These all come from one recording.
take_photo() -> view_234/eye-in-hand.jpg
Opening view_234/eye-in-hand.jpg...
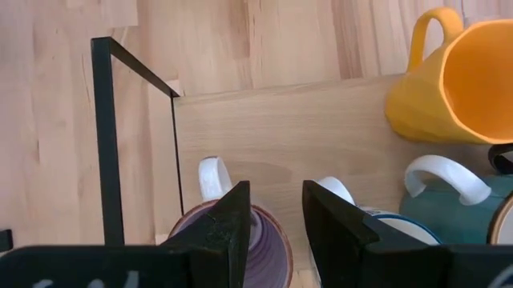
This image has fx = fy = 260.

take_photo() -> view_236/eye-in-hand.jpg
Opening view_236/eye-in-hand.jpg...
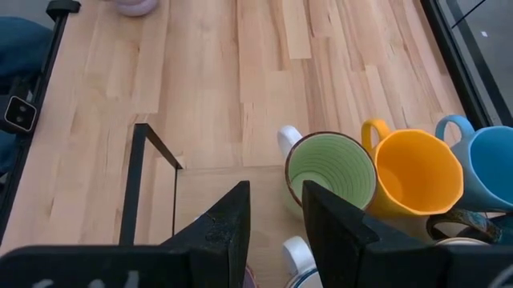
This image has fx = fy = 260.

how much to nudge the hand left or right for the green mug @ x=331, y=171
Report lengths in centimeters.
Right: 8.1 centimeters
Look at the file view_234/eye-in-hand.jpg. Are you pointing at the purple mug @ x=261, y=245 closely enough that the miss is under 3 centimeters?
No
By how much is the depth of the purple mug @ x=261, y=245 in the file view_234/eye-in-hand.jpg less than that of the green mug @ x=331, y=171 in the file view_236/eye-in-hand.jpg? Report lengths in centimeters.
13.2 centimeters
